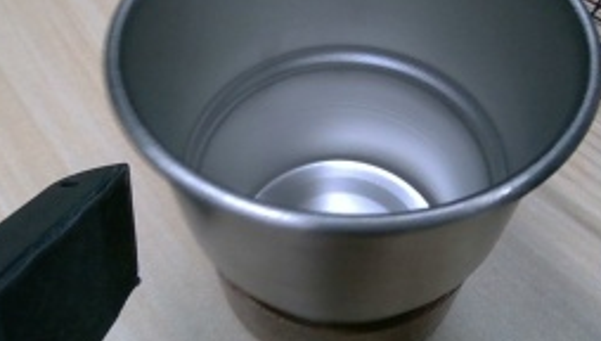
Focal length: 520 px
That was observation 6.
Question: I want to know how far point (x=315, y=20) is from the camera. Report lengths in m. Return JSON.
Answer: {"answer_m": 0.127}

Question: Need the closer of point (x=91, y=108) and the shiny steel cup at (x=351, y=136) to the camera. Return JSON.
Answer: {"answer": "shiny steel cup at (x=351, y=136)"}

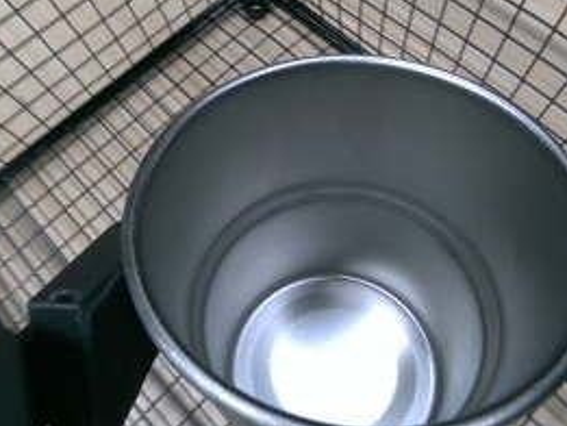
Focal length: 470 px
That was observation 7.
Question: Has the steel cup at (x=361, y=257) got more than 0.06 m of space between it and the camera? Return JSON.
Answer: {"answer": true}

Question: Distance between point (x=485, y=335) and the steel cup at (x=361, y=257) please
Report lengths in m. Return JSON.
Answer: {"answer_m": 0.044}

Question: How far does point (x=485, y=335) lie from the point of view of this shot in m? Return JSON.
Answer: {"answer_m": 0.095}

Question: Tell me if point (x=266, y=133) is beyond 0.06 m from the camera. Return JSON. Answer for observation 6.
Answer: {"answer": true}

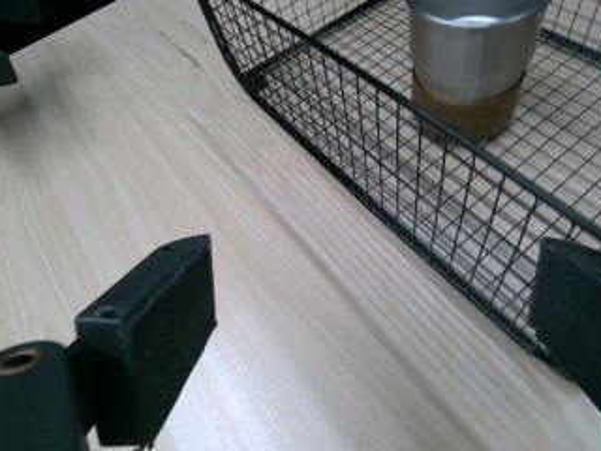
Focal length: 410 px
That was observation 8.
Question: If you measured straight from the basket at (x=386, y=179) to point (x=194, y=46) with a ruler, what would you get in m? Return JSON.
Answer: {"answer_m": 0.258}

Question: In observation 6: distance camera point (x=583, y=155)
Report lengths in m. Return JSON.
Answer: {"answer_m": 0.167}

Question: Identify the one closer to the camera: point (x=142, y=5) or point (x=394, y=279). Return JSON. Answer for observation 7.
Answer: {"answer": "point (x=394, y=279)"}

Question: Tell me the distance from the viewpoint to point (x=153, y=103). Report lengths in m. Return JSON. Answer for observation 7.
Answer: {"answer_m": 0.237}

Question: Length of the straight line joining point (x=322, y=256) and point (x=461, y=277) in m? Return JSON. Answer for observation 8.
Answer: {"answer_m": 0.081}

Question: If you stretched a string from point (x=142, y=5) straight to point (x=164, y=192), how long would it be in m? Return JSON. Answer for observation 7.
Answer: {"answer_m": 0.224}

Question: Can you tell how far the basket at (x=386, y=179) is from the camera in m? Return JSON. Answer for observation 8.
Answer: {"answer_m": 0.267}

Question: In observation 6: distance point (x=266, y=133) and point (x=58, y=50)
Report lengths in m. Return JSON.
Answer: {"answer_m": 0.110}

